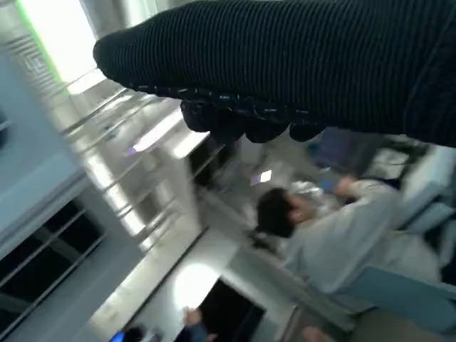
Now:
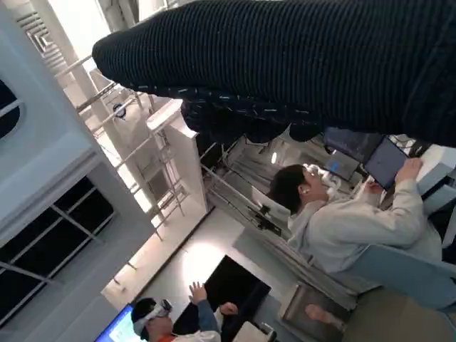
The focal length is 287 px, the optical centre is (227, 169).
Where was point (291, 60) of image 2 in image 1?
on the gripper
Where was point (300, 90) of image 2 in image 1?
on the gripper
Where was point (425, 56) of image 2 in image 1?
on the gripper
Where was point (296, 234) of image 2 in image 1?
[291, 255]
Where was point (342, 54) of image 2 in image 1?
on the gripper
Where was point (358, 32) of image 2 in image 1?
on the gripper
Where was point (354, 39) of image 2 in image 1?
on the gripper
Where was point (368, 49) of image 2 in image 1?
on the gripper
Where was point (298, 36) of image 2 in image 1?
on the gripper
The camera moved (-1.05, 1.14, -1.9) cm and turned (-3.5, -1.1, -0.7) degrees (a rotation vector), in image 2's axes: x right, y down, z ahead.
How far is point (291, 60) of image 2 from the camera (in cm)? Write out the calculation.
Same point in image 1: it moves with the camera, so can't triangulate
Estimated depth: about 6.4 cm
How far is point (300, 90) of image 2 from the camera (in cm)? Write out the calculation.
Same point in image 1: it moves with the camera, so can't triangulate
Estimated depth: about 6.6 cm
